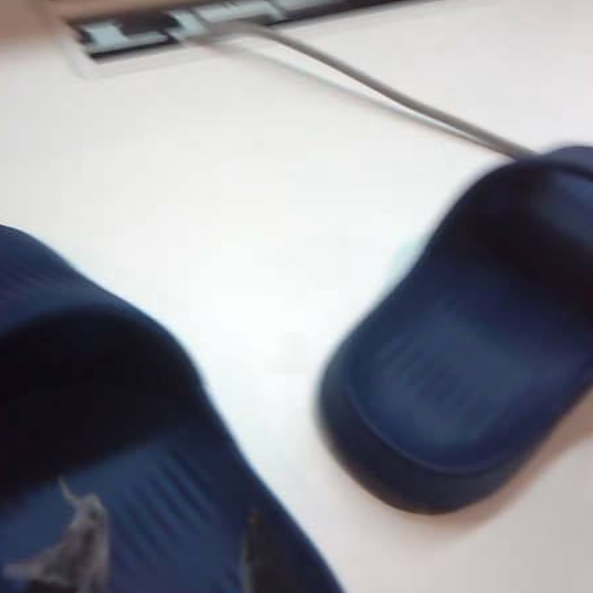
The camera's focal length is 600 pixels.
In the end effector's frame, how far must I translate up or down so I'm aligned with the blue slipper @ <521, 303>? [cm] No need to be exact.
down 7

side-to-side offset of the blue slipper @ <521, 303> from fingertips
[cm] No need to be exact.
right 14

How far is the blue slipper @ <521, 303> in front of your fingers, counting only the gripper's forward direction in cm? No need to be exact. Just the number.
19

